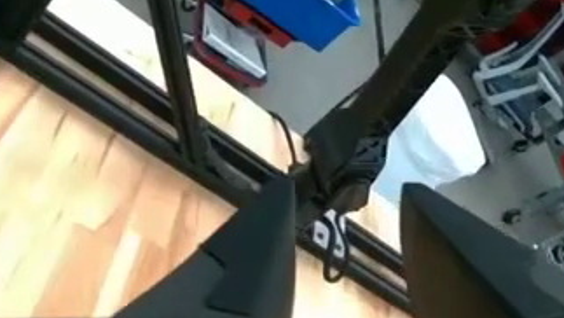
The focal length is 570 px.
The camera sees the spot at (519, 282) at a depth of 2.6 in.
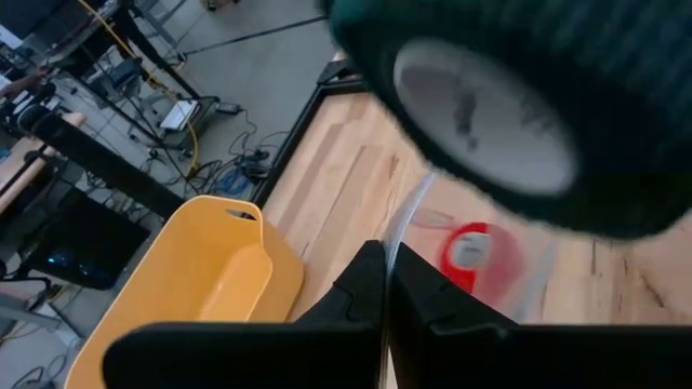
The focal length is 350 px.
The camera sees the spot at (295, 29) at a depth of 125.1 in.
